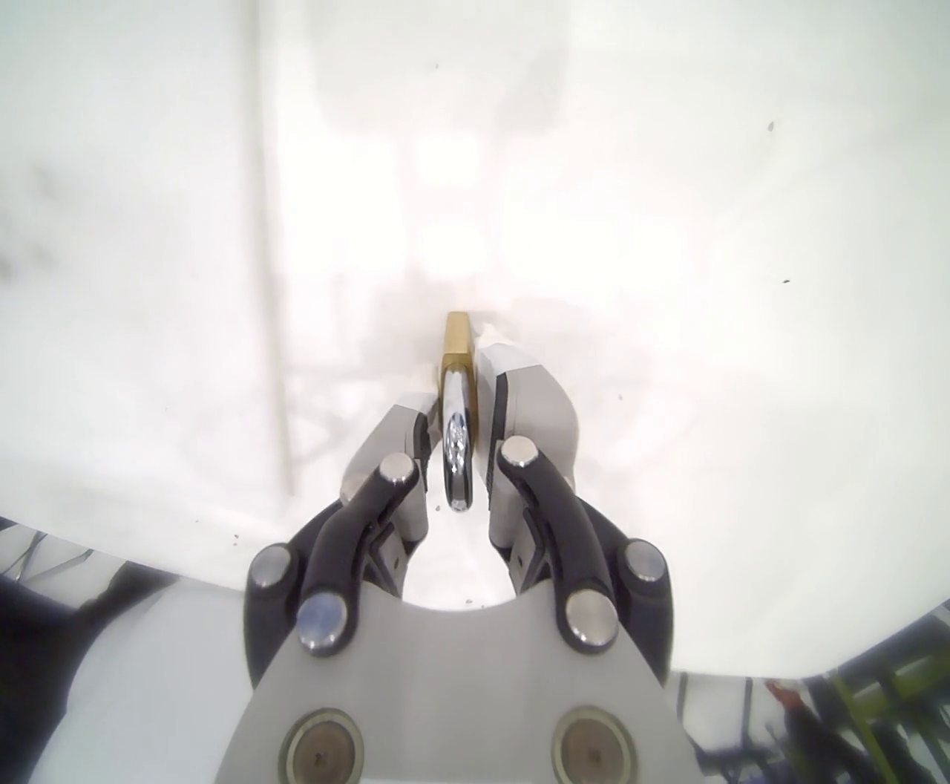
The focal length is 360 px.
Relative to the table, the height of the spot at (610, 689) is 10.4 cm.
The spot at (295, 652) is 10.0 cm above the table.
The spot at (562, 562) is 8.5 cm above the table.
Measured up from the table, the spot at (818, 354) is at 0.0 cm.
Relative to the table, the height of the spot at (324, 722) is 10.9 cm.
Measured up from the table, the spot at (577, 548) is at 8.3 cm.
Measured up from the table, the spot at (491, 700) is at 10.6 cm.
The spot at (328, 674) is 10.3 cm above the table.
